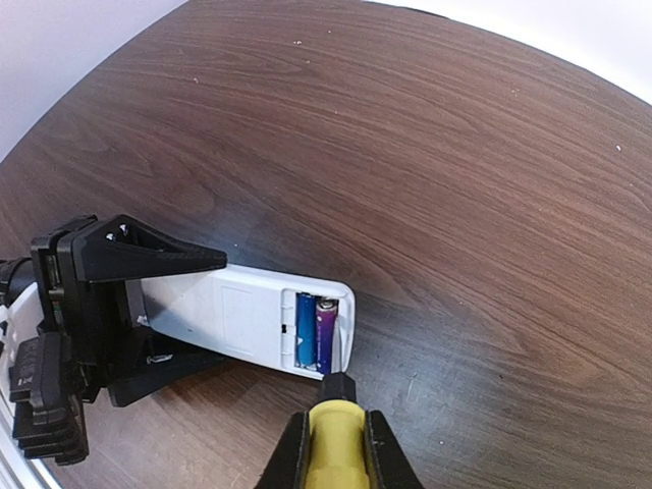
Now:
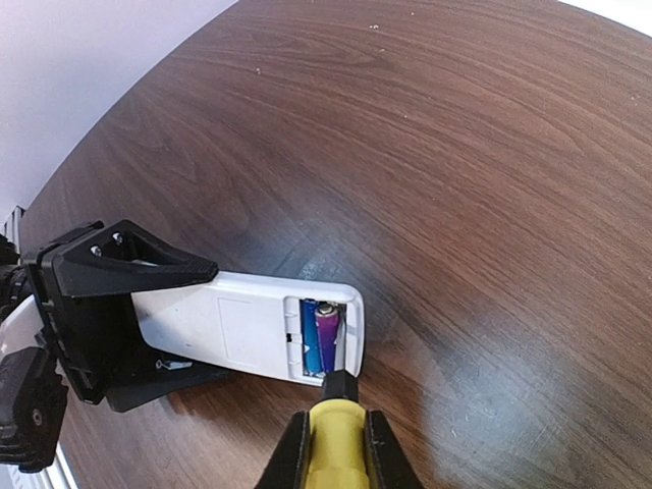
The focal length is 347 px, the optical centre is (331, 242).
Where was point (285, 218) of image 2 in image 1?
[248, 195]
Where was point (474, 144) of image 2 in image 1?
[393, 129]
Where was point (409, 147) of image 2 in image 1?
[342, 134]
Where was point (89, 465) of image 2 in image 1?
[78, 467]
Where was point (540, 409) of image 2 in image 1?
[482, 304]
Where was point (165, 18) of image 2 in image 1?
[93, 32]
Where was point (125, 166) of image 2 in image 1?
[69, 170]
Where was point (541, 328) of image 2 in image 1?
[467, 249]
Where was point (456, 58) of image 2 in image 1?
[371, 67]
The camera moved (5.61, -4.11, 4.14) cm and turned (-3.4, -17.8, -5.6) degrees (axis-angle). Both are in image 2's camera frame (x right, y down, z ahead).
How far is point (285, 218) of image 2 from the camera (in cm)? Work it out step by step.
In image 1: (248, 195)
Lens distortion: small
Corrected for the turn = (248, 195) rotated by (3.4, 17.8, 5.6) degrees = (363, 172)
Parallax in x = 363 - 285 = 78 px
Pixels from centre = 363 - 331 = 32 px
Depth = (focal length × move right - pixels from centre × move ahead) / parallax = (347 × 5.61 - 32 × 4.14) / 78 = (1946.67 - 132.48) / 78 = 1814.19 / 78 = 23.3 cm
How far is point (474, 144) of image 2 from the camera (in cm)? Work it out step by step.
In image 1: (393, 129)
Lens distortion: too large to triangulate
Estimated depth ≈ 22.2 cm
